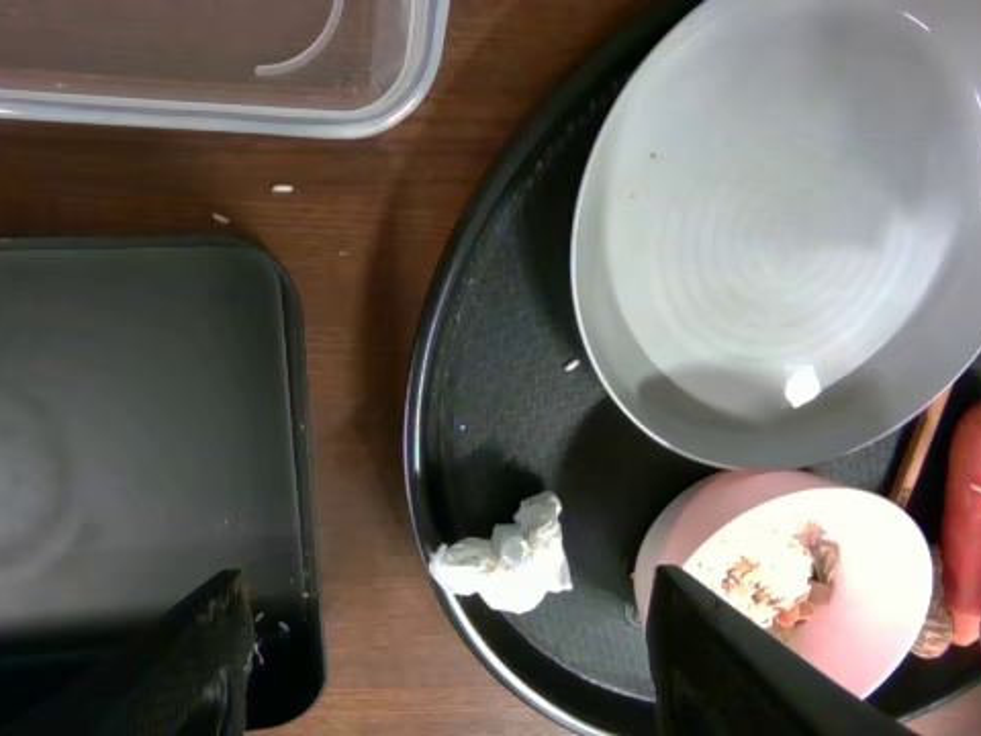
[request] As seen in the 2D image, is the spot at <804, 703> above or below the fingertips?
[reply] The spot at <804, 703> appears below the fingertips in the 2D image.
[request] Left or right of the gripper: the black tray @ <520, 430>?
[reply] It's right for the black tray @ <520, 430>.
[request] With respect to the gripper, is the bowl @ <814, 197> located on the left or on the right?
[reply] The answer is right.
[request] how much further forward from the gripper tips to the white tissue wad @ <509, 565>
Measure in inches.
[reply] 4.9 in more.
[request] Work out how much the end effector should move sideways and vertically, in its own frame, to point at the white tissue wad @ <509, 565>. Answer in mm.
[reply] You'd move 22 mm to the right and 108 mm down.
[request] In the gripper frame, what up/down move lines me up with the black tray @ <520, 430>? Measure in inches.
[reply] The gripper's vertical error to the black tray @ <520, 430>, expressed in its own frame, is 2.7 in down.
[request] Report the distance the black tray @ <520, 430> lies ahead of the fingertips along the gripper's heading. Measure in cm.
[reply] Roughly 15.9 cm.
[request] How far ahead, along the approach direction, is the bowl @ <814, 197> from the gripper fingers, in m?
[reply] The bowl @ <814, 197>: 0.186 m.
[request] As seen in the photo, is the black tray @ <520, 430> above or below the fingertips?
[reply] The black tray @ <520, 430> appears above the fingertips in the photo.
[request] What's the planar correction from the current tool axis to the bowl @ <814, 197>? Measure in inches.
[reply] Aligning the claw with the bowl @ <814, 197> in the gripper's frame takes 5.4 in to the right and 0.8 in up.
